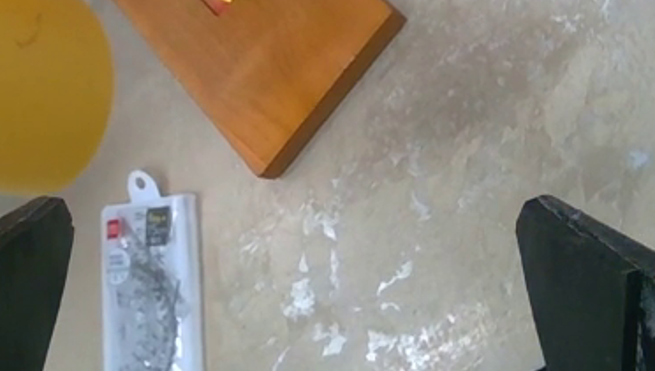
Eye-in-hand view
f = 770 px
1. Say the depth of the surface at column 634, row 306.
I'd estimate 10.2 cm.
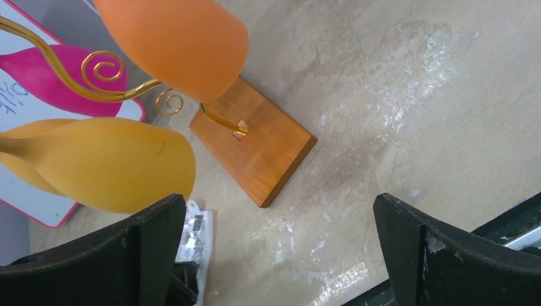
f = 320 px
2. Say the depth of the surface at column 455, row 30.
I'd estimate 35.3 cm.
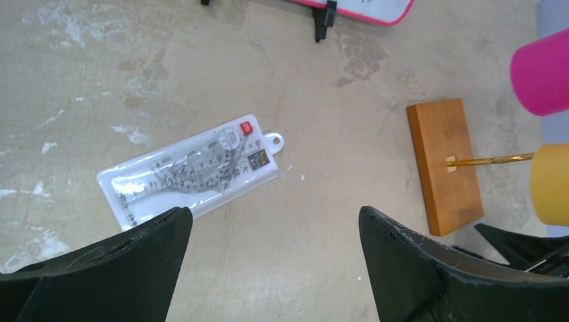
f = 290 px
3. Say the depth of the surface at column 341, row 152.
I'd estimate 40.0 cm.
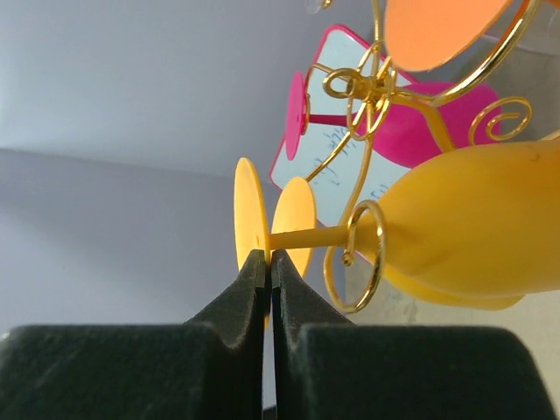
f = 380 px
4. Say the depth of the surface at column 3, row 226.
I'd estimate 86.8 cm.
